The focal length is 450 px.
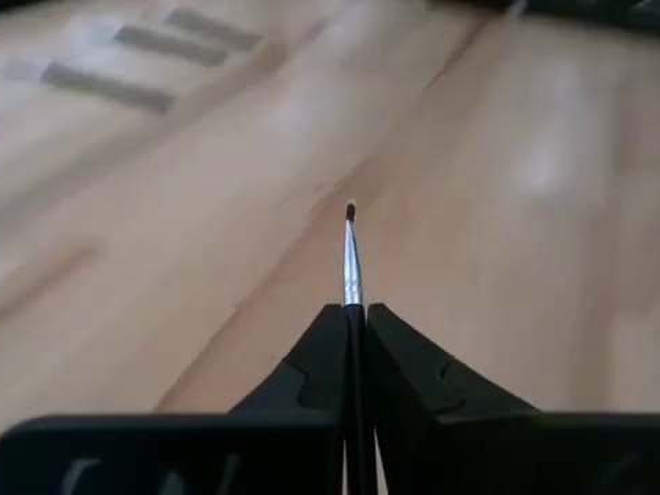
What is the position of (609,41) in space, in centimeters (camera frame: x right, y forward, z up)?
(28.4, 46.0, 20.9)

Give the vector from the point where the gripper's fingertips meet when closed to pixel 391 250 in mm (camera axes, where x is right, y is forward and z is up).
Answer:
(22, 102, 18)

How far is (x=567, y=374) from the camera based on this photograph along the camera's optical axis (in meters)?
0.17

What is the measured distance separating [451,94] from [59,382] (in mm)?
312

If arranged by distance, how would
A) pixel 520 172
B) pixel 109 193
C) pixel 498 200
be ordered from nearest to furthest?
1. pixel 109 193
2. pixel 498 200
3. pixel 520 172

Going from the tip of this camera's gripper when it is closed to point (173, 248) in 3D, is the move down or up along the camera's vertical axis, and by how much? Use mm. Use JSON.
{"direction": "up", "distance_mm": 20}

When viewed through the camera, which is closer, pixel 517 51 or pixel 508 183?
pixel 508 183

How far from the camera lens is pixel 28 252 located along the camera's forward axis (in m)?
0.19

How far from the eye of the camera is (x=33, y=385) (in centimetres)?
14.7

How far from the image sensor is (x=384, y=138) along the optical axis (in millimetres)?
285

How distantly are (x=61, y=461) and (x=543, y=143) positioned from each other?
1.052 feet

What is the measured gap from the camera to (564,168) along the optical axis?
278mm

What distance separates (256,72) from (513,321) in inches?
10.31

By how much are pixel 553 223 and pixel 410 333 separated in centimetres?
18.3

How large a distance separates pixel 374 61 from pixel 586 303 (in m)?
0.26

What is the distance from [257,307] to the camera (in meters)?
0.18

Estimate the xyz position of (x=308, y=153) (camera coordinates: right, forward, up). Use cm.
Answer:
(-1.3, 26.6, 5.6)

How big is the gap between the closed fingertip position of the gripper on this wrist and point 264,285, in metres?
0.09

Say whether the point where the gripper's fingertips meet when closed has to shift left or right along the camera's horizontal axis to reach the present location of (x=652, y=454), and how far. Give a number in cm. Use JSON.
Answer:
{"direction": "right", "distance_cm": 1.9}

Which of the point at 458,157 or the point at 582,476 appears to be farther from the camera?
the point at 458,157

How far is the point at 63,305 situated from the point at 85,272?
0.02 meters

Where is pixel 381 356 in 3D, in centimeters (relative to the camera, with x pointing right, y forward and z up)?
(1.0, 8.4, -2.0)

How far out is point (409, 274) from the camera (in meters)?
0.20

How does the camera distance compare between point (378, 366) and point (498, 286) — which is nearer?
point (378, 366)

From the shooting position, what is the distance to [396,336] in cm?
8.7

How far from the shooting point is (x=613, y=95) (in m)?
0.36

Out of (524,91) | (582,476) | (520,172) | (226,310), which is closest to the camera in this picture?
(582,476)
